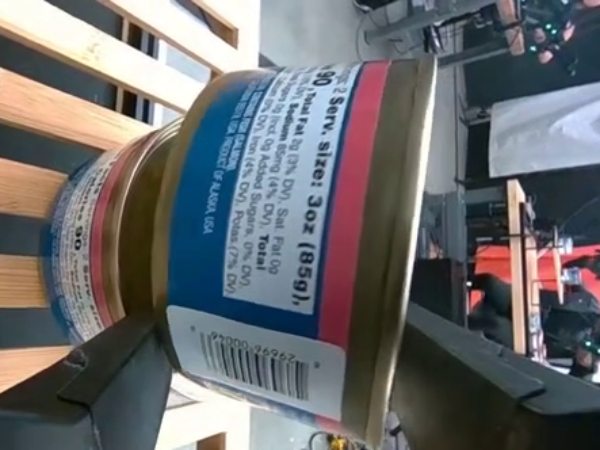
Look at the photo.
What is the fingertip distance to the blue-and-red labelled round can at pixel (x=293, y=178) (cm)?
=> Approx. 4.5 cm
